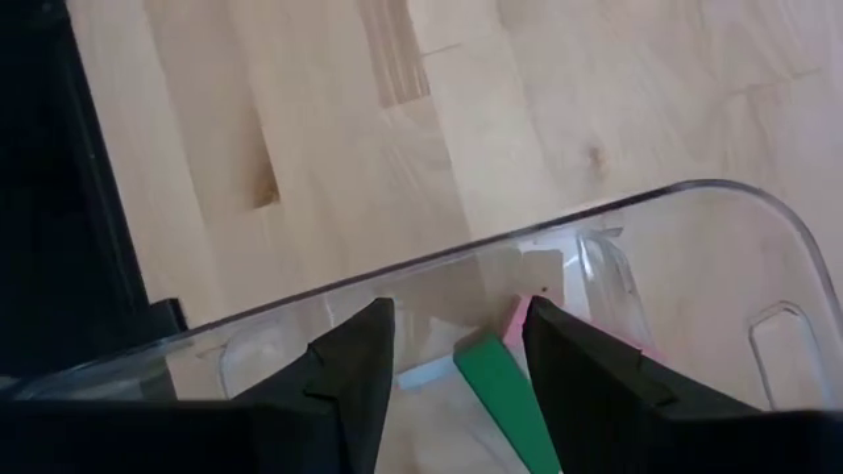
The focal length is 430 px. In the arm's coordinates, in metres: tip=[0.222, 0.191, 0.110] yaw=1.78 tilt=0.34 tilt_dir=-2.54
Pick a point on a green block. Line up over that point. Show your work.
Green block: pixel (501, 382)
Where the gripper would land: (473, 264)
Offset right in the image ≈ 0.015 m
Offset up in the image ≈ -0.060 m
Image right, in the arm's axes = (cos(yaw), sin(yaw)) = (cos(1.78), sin(1.78)) = (-0.208, 0.978)
Image up, in the arm's axes = (-sin(yaw), cos(yaw)) = (-0.978, -0.208)
Move = offset right * image right + offset up * image up = 0.015 * (-0.208, 0.978) + (-0.060) * (-0.978, -0.208) = (0.056, 0.027) m
New position = tip + move = (0.222, 0.191) + (0.056, 0.027) = (0.278, 0.218) m
Distance to move = sqrt(0.056^2 + 0.027^2) = 0.062 m
Lined up before moving (within 0.02 m)? 0.062 >= 0.02, so no
